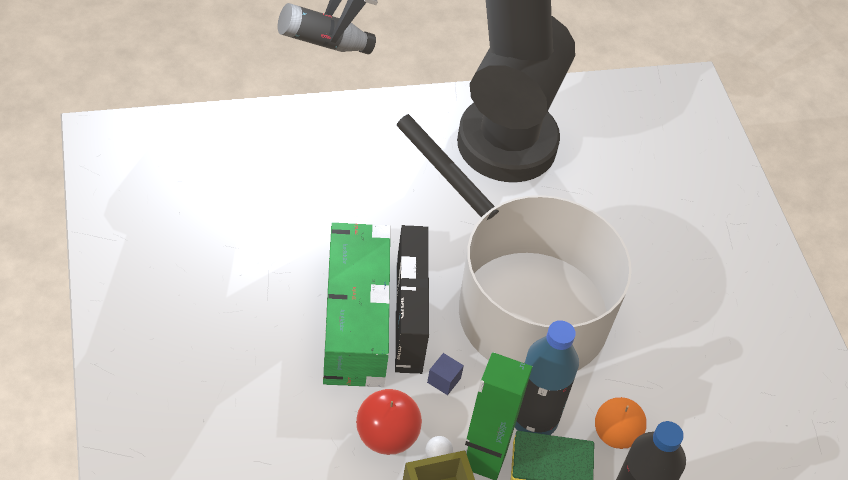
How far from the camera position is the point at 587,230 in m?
1.641

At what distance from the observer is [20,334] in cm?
252.0

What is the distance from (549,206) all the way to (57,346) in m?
1.258

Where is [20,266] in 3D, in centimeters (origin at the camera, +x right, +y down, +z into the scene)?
(-81.5, 5.4, 261.8)

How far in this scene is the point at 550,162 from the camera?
5.878 ft

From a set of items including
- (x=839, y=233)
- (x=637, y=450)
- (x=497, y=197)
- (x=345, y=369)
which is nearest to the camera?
(x=637, y=450)

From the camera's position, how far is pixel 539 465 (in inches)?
58.73

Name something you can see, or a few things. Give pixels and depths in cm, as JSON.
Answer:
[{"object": "box", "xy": [412, 300], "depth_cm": 154.1}, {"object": "bottle", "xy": [322, 30], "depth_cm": 177.1}]

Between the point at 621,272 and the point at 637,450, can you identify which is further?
the point at 621,272

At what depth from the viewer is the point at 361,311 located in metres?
1.539

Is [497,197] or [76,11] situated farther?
[76,11]

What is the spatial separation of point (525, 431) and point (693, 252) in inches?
14.96

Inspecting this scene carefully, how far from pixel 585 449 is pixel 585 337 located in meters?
0.131

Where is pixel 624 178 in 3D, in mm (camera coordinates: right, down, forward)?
(280, -86, 1810)

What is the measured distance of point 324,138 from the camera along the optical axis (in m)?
1.802

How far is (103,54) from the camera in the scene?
300.4cm

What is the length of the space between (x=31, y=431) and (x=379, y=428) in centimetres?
116.1

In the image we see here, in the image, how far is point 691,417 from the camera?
5.182 ft
